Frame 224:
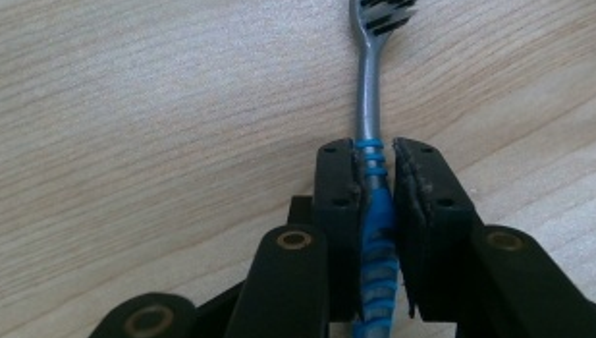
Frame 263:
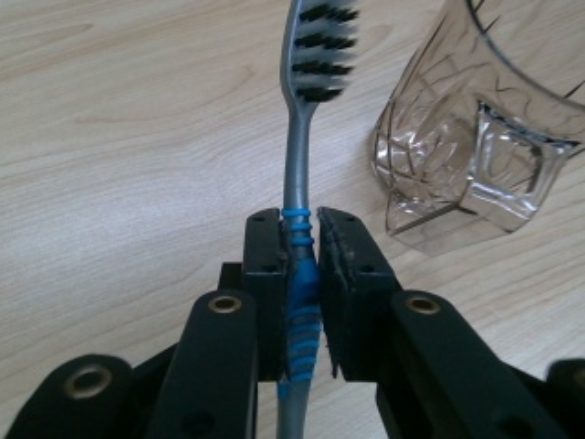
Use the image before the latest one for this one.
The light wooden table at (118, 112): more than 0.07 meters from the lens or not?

yes

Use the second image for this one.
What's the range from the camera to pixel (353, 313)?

0.077 meters

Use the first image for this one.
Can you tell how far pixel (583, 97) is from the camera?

0.105 meters

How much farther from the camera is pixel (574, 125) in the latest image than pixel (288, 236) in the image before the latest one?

0.044 meters

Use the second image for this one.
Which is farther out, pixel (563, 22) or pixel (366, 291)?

pixel (563, 22)

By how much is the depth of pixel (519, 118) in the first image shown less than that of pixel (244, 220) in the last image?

0.087 meters

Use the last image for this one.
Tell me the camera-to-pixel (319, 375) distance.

0.177 meters

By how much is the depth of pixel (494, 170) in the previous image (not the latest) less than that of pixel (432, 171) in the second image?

0.045 meters

